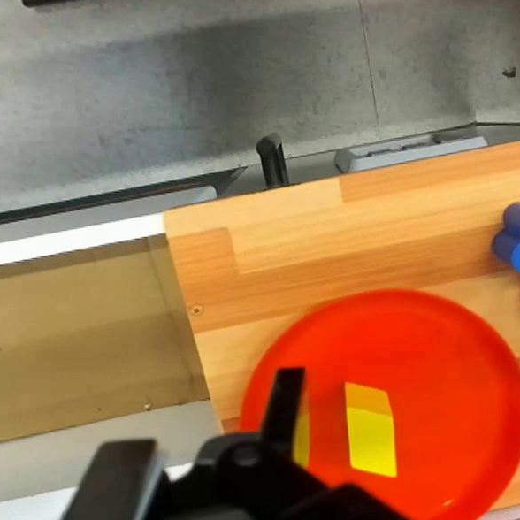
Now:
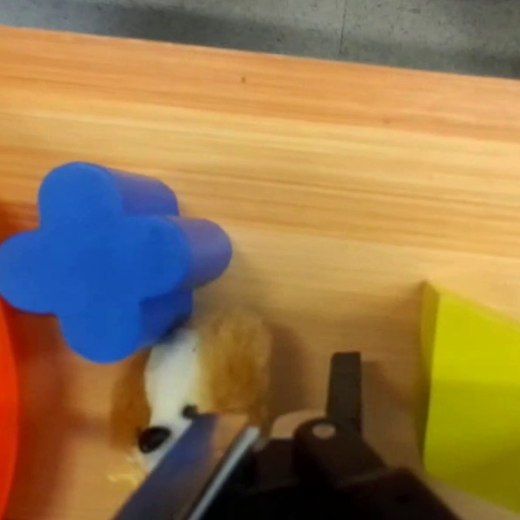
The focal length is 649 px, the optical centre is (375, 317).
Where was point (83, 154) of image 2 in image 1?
[483, 202]
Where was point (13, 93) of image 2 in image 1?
[448, 186]
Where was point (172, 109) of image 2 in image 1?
[517, 171]
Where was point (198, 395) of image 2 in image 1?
out of view
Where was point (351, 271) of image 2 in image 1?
out of view
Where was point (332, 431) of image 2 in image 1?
on the gripper
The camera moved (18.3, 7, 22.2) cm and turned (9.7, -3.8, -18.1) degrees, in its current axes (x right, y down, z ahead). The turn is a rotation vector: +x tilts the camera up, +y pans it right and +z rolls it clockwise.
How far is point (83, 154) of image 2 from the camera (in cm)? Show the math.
In image 1: (483, 202)
Lens distortion: small
With the camera's turn undone = (483, 202) rotated by (-9.7, 3.8, 18.1) degrees = (539, 356)
Parallax in x = 539 - 83 = 456 px
Pixels from centre = 539 - 375 = 164 px
Depth = (focal length * move right - pixels from centre * move ahead) / parallax = (649 * 18.3 - 164 * 22.2) / 456 = (11876.7 - 3640.8) / 456 = 8235.9 / 456 = 18.1 cm
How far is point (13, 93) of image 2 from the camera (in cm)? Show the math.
In image 1: (448, 186)
Lens distortion: small
With the camera's turn undone = (448, 186) rotated by (-9.7, 3.8, 18.1) degrees = (510, 331)
Parallax in x = 510 - 13 = 497 px
Pixels from centre = 510 - 375 = 135 px
Depth = (focal length * move right - pixels from centre * move ahead) / parallax = (649 * 18.3 - 135 * 22.2) / 497 = (11876.7 - 2997) / 497 = 8879.7 / 497 = 17.9 cm
